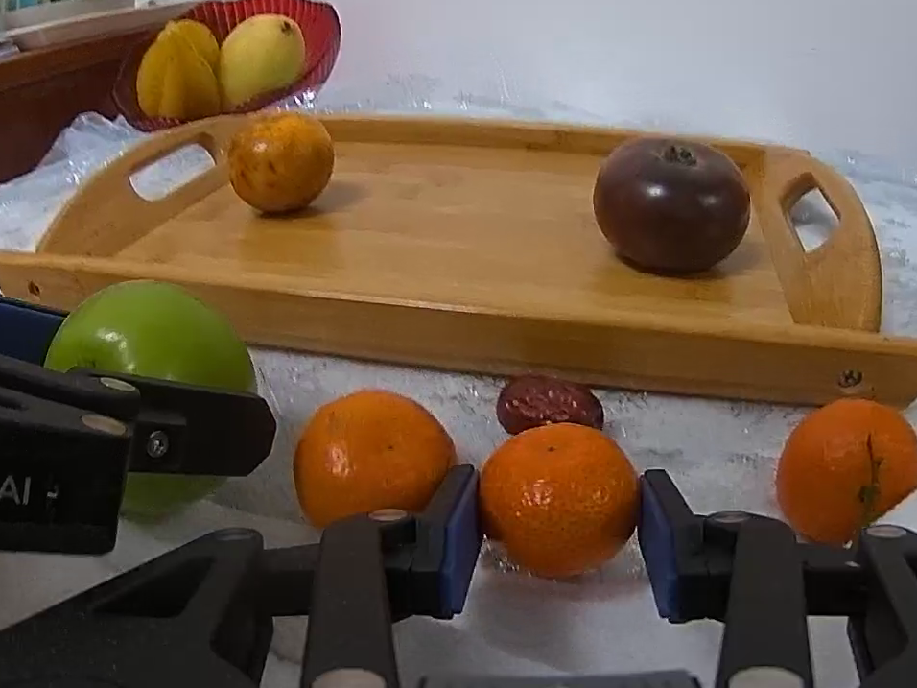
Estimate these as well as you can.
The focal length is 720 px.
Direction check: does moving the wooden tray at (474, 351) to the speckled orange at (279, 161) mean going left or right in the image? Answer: left
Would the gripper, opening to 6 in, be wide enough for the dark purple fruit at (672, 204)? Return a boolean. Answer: True
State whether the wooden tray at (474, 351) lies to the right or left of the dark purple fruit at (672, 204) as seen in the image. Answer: left
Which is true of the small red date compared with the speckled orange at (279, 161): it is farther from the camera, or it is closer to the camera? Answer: closer
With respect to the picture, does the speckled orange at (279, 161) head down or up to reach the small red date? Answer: down
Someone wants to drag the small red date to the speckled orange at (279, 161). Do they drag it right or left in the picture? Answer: left
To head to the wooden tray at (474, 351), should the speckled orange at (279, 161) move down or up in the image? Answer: down
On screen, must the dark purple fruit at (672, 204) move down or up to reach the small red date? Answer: down
